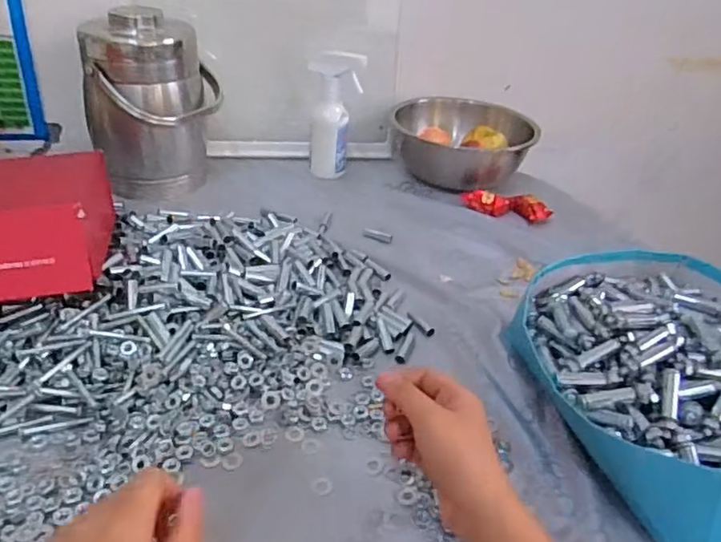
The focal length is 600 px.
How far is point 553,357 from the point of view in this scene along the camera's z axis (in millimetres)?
515

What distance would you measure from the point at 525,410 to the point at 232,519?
0.898ft

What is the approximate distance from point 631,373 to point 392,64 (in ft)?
2.145

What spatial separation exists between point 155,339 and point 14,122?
57.0 cm

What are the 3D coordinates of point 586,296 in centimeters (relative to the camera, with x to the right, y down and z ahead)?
(20.4, 2.3, 53.6)

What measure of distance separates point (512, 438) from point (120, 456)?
32.3 cm

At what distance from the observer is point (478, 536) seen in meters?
0.361

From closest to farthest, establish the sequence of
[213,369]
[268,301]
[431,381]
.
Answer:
[431,381] → [213,369] → [268,301]

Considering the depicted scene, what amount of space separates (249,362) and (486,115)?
0.613 m

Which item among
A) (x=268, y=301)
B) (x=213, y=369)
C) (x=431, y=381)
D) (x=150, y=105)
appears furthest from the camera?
(x=150, y=105)

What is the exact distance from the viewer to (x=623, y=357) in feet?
1.606

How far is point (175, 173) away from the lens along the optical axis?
33.61 inches

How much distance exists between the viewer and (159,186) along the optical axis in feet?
2.847

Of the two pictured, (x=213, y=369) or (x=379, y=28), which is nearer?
(x=213, y=369)

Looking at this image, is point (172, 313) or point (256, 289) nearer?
point (172, 313)

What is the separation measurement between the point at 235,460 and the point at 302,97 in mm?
710

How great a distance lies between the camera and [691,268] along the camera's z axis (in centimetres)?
61.7

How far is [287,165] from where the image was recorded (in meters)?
0.974

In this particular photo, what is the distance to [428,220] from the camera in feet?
2.821

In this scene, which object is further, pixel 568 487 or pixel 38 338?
pixel 38 338

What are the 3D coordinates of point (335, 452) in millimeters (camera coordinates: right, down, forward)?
(-21, 150, 494)

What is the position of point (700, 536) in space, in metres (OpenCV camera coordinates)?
(0.229, 0.179, 0.402)

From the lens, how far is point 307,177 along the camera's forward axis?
0.948m
